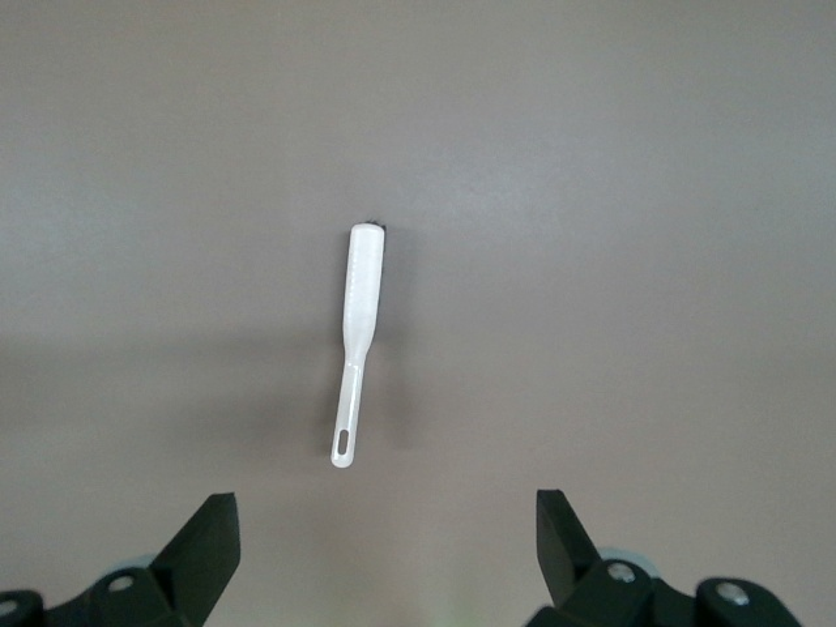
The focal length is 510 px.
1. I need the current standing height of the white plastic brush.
7.3 centimetres
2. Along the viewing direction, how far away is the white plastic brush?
57.3 centimetres
